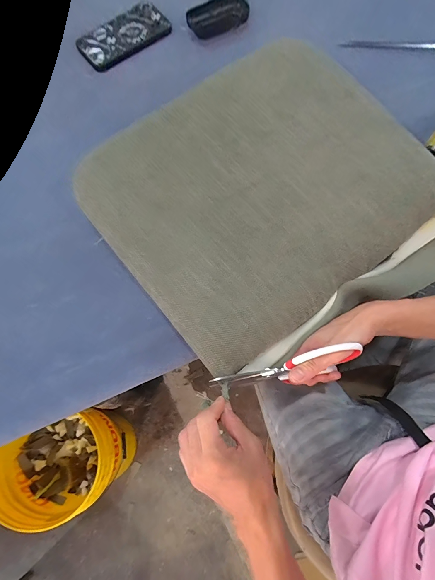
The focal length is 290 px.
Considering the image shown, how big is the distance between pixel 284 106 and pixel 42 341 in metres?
0.486

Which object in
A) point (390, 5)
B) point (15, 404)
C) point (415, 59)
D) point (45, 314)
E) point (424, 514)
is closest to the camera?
point (424, 514)

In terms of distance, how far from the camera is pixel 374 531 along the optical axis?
269 millimetres

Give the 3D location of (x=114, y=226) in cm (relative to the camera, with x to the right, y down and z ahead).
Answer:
(-13.1, -7.3, 40.6)

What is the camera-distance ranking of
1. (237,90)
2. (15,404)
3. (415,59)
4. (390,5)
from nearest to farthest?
(15,404) → (237,90) → (415,59) → (390,5)

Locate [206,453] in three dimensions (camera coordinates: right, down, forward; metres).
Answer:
(-0.012, 0.175, 0.275)

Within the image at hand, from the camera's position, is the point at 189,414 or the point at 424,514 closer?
the point at 424,514

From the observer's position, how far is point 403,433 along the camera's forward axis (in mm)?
370

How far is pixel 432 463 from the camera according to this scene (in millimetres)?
309

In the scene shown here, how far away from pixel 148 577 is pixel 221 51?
4.606 ft

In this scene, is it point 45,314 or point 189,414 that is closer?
point 45,314

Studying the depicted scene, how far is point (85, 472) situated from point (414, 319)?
3.227ft

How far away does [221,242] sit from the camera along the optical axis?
0.393 meters

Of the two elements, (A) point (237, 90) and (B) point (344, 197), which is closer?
(B) point (344, 197)

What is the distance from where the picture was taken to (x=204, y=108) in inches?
19.25

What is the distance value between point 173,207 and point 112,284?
0.141 metres

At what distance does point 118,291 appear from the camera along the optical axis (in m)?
0.438

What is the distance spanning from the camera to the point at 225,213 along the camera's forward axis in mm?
411

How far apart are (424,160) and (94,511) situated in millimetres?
1241

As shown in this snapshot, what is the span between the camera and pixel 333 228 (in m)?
0.405

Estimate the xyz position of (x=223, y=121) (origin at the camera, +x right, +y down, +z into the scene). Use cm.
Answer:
(1.2, -22.9, 47.7)

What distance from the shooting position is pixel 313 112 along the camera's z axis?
47.3cm

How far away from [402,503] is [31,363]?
51.4cm
